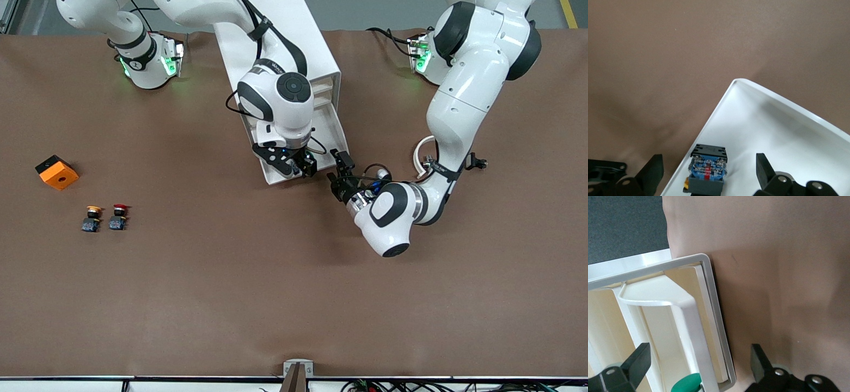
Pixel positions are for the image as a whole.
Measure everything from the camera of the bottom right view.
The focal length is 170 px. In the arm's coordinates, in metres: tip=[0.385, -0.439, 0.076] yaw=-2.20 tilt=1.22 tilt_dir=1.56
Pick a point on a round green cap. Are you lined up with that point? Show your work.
Round green cap: at (685, 383)
Going straight down, the gripper lands at: (700, 352)
Error right in the picture ≈ -0.003 m
Error up in the picture ≈ -0.054 m
Picture right, in the arm's axes = (cos(yaw), sin(yaw)) = (cos(-2.20), sin(-2.20)) = (-0.589, -0.808)
Picture up, in the arm's axes = (-sin(yaw), cos(yaw)) = (0.808, -0.589)
Move = error right × picture right + error up × picture up = -0.003 × (-0.589, -0.808) + (-0.054) × (0.808, -0.589) = (-0.042, 0.034) m
Goal = tip + move = (0.385, -0.439) + (-0.042, 0.034) = (0.343, -0.405) m
Distance to move = √((-0.042)² + 0.034²) = 0.054 m
Lined up (within 0.02 m)? 0.054 ≥ 0.02, so no
